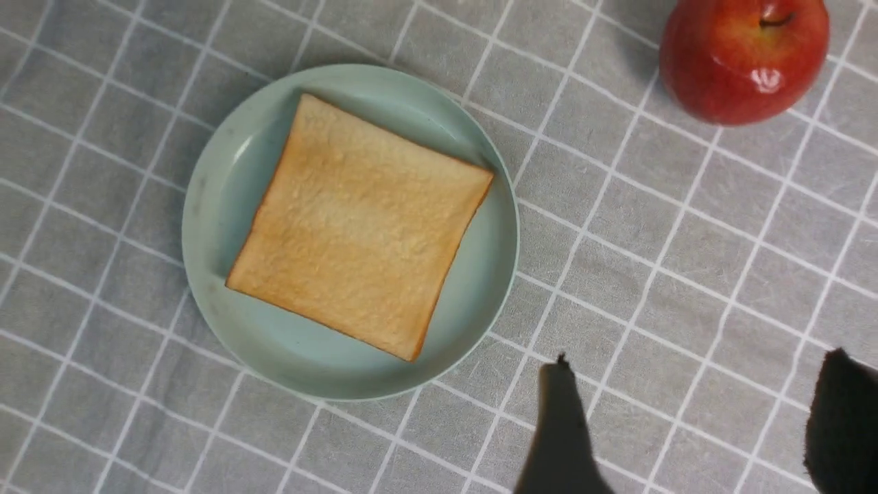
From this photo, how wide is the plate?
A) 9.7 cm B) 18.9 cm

B) 18.9 cm

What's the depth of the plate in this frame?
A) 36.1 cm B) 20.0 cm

A) 36.1 cm

